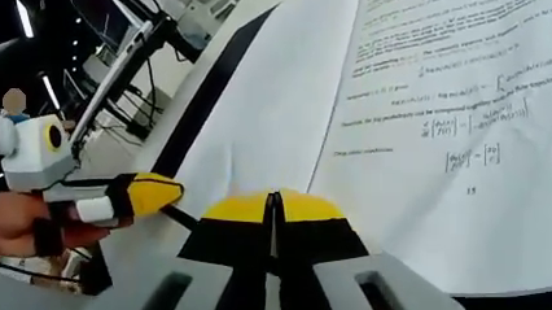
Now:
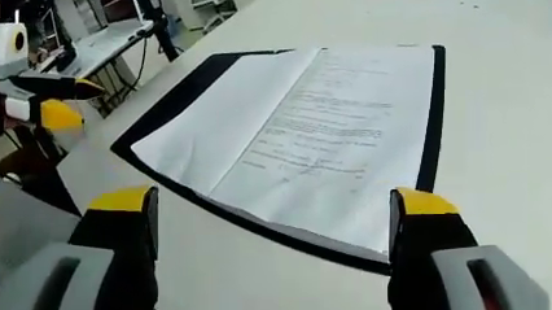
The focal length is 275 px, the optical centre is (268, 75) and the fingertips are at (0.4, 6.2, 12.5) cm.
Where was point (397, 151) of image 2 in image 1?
out of view
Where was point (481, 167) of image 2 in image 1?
out of view
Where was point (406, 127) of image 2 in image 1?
out of view
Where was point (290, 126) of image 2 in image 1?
[400, 45]
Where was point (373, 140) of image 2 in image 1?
out of view
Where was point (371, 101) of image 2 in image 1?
out of view
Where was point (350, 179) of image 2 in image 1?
out of view
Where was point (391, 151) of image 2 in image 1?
out of view
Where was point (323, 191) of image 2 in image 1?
out of view
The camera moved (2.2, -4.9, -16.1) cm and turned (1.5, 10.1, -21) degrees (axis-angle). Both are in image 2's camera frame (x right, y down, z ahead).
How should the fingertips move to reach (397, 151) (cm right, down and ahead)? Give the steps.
In image 1: out of view, so can't triangulate
Depth ≈ 22.3 cm
Right of the camera ≈ 11.7 cm
Down from the camera ≈ 6.9 cm
Offset = (right, down, depth) - fingertips = (11.7, 6.9, 22.3) - (0.4, 6.2, 12.5) = (11.3, 0.7, 9.8) cm
Between the fingers? no
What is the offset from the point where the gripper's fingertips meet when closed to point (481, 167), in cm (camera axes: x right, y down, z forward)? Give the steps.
In image 1: out of view, so can't triangulate
Depth ≈ 17.5 cm
Right of the camera ≈ 18.5 cm
Down from the camera ≈ 8.0 cm
Offset = (right, down, depth) - fingertips = (18.5, 8.0, 17.5) - (0.4, 6.2, 12.5) = (18.1, 1.8, 5.0) cm
Between the fingers? no
